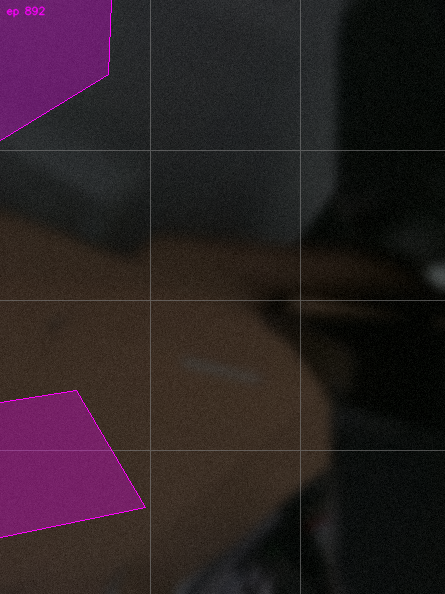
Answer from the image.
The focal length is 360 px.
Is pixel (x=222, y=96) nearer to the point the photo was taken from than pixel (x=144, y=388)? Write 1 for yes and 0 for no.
1
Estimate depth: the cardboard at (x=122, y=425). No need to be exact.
20 cm.
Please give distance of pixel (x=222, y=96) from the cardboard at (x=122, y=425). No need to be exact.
17 cm.
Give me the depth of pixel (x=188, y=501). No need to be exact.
29 cm.
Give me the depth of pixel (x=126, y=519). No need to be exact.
28 cm.
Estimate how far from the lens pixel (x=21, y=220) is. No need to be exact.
11 cm.
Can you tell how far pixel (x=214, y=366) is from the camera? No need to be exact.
19 cm.
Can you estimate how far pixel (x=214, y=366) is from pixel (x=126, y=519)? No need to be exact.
18 cm.
